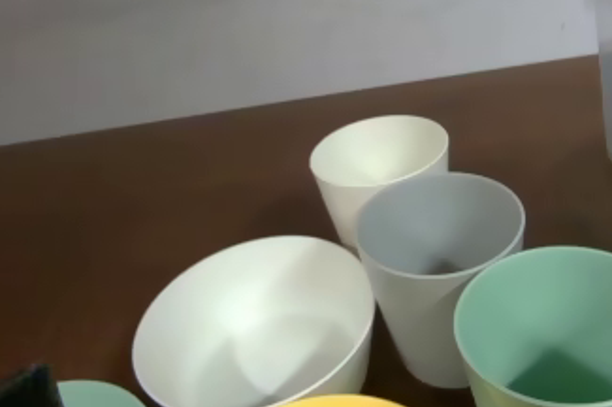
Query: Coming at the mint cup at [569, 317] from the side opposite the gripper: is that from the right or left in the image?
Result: right
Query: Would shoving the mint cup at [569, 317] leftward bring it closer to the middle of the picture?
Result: yes
